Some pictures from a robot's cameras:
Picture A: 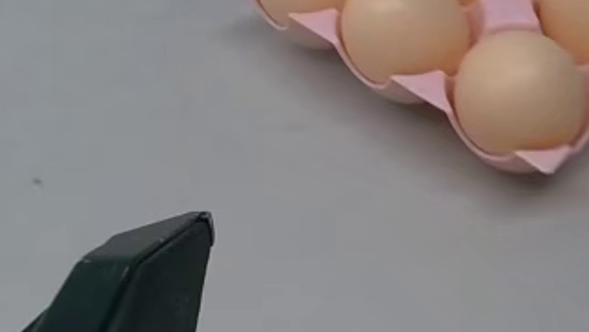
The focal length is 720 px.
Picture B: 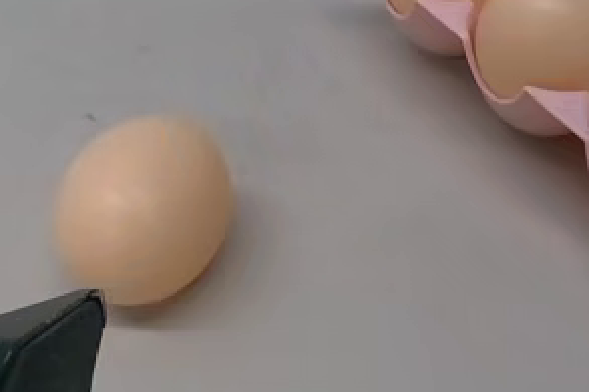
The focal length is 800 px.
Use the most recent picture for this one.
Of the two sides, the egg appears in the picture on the left.
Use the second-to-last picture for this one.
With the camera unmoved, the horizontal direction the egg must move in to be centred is left.
